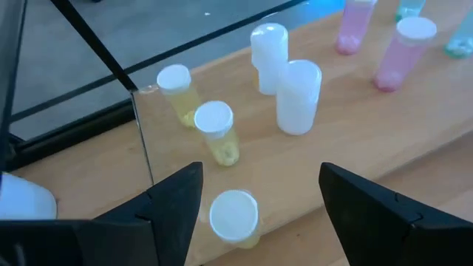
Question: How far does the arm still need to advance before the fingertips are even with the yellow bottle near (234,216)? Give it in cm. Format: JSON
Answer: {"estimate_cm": 0.9}

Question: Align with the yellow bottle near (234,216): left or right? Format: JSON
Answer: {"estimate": "left"}

